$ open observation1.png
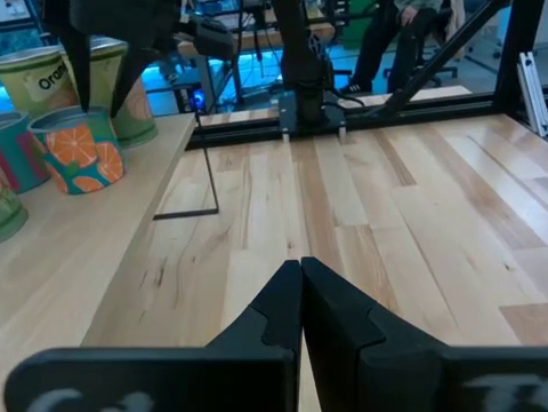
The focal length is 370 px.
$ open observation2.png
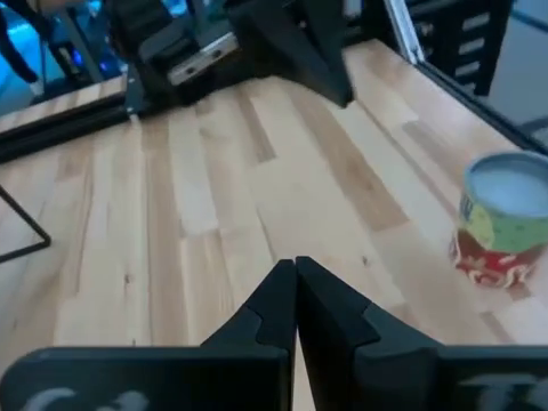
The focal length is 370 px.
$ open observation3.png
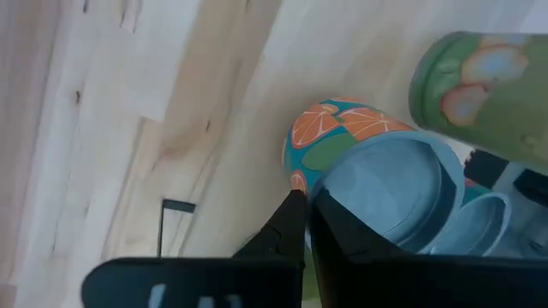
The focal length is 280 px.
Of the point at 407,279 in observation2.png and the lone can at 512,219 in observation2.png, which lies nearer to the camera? The lone can at 512,219 in observation2.png.
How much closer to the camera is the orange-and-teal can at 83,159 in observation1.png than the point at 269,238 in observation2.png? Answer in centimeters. 7.4 cm.
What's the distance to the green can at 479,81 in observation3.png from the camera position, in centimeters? ~14.4 cm.
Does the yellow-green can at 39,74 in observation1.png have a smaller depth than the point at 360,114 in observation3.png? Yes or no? No.
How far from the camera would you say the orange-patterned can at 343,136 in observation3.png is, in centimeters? ~11.3 cm.
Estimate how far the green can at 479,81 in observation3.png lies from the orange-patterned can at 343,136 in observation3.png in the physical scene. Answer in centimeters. ~9.0 cm.
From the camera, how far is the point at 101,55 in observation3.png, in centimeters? ~24.2 cm.
